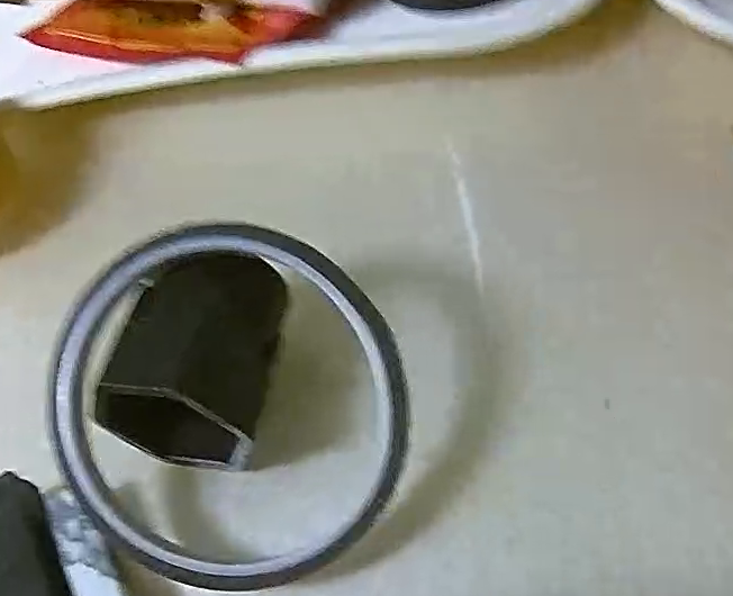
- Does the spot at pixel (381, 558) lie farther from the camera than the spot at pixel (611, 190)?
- no
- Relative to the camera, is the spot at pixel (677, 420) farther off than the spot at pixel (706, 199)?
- no
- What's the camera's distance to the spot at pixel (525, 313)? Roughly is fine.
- 9 in
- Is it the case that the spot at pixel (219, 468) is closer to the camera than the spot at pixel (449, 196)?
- yes
